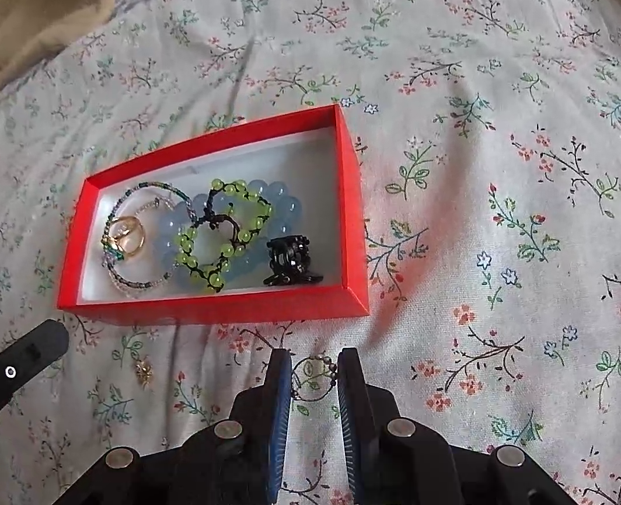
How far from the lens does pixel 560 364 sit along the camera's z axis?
144 millimetres

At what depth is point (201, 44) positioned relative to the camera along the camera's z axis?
0.329 metres

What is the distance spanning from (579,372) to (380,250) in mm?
130

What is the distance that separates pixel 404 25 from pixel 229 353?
12.46 inches

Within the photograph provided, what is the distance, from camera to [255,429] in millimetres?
77

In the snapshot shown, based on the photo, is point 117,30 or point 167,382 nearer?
point 167,382

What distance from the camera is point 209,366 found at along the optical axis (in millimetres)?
196

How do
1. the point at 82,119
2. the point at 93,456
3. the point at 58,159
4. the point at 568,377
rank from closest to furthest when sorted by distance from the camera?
1. the point at 568,377
2. the point at 93,456
3. the point at 58,159
4. the point at 82,119

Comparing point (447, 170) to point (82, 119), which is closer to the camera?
point (447, 170)

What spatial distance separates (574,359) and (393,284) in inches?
4.24

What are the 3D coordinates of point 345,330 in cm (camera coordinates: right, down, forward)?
(1.8, 4.0, 18.1)

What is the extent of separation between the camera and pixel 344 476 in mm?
151

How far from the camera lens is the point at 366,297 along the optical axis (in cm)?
17.6

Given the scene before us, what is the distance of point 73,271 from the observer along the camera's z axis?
194 mm

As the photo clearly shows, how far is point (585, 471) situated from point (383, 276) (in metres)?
0.159

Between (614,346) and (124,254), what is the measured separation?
28.4 cm

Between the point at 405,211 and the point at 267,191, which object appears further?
the point at 405,211

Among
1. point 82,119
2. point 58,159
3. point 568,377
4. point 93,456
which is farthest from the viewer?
point 82,119

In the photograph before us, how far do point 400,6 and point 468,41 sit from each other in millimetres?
83

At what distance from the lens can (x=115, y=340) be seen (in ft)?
0.725

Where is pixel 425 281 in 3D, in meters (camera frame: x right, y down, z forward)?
(0.059, 0.014, 0.177)

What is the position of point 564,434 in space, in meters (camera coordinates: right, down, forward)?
(0.129, 0.091, 0.130)

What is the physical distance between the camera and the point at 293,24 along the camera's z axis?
1.032ft
